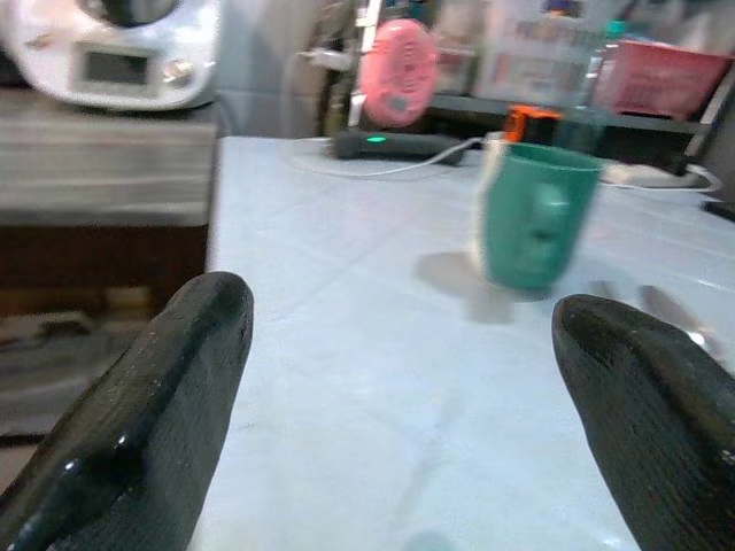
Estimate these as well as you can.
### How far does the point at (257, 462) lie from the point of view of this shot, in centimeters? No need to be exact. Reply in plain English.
The camera sees the point at (257, 462) at a depth of 19 centimeters.

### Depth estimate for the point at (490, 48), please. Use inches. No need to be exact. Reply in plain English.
The estimated depth of the point at (490, 48) from the camera is 30 inches.

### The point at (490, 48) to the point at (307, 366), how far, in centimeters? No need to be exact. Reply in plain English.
The vector from the point at (490, 48) to the point at (307, 366) has a length of 70 centimeters.

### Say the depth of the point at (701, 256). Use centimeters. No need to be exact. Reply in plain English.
Seen from the camera, the point at (701, 256) lies at a depth of 47 centimeters.

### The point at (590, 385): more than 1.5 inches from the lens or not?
yes

